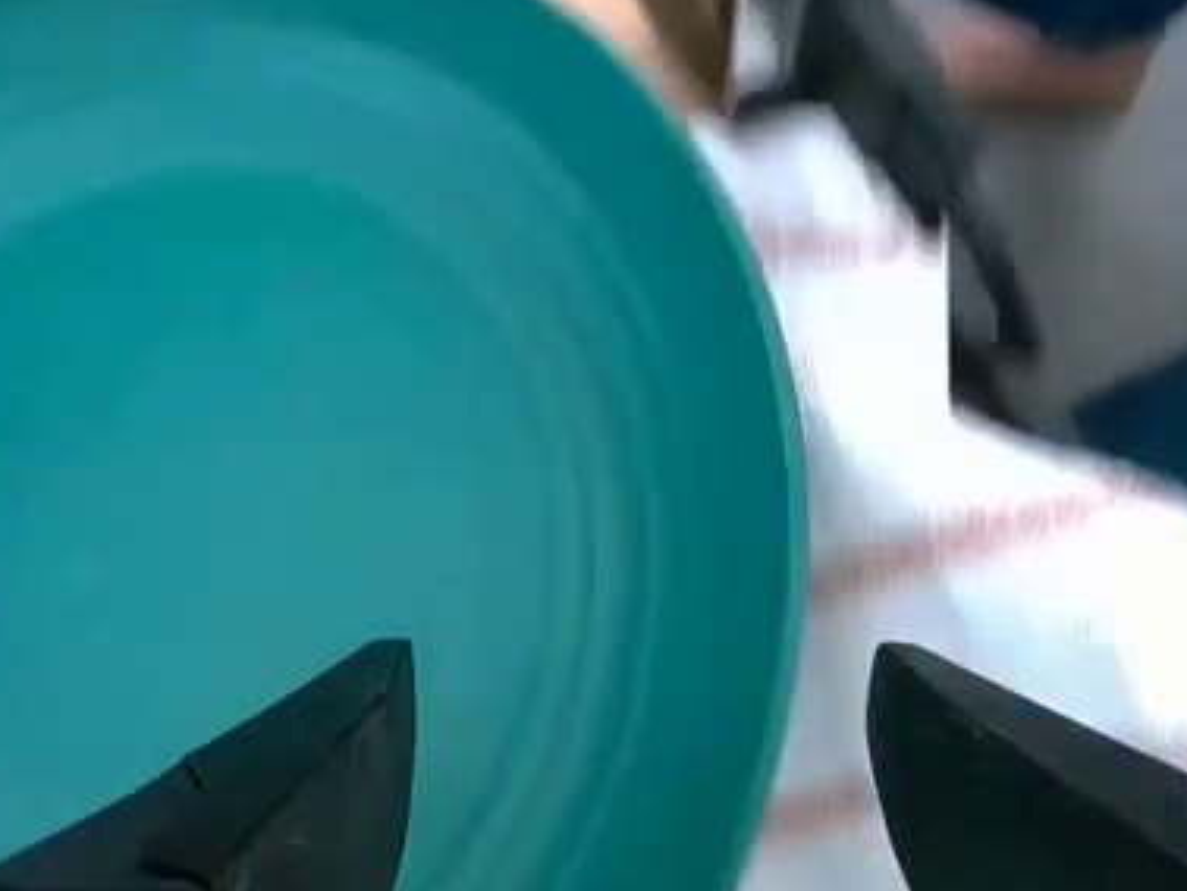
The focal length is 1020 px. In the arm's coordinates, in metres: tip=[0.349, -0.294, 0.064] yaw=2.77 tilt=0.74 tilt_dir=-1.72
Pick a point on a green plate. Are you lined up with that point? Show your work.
Green plate: pixel (158, 343)
Going straight down, the gripper lands at: (655, 756)
Error right in the picture: about -0.098 m
Error up in the picture: about 0.087 m
Picture right, in the arm's axes = (cos(yaw), sin(yaw)) = (cos(2.77), sin(2.77)) = (-0.932, 0.363)
Picture up, in the arm's axes = (-sin(yaw), cos(yaw)) = (-0.363, -0.932)
Move = error right * picture right + error up * picture up = -0.098 * (-0.932, 0.363) + 0.087 * (-0.363, -0.932) = (0.060, -0.117) m
Target = tip + move = (0.349, -0.294) + (0.060, -0.117) = (0.409, -0.411) m
Length of the move = sqrt(0.060^2 + (-0.117)^2) = 0.131 m
Lined up (within 0.02 m)? 0.131 >= 0.02, so no
